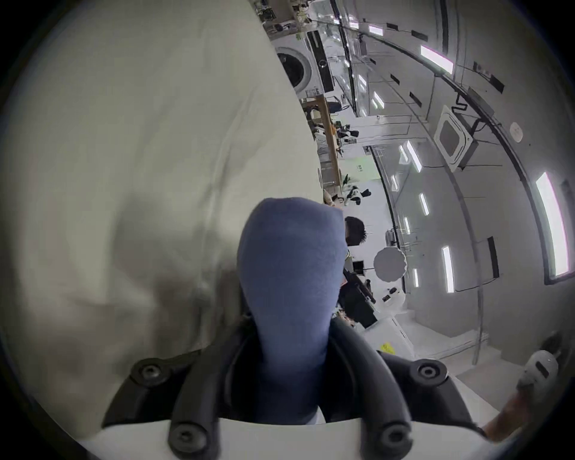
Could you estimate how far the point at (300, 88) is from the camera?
around 111.0 cm

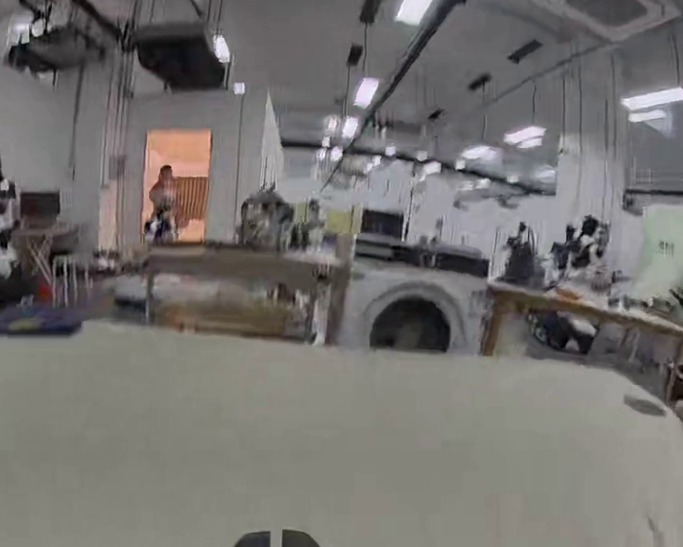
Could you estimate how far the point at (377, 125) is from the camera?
around 825.2 cm

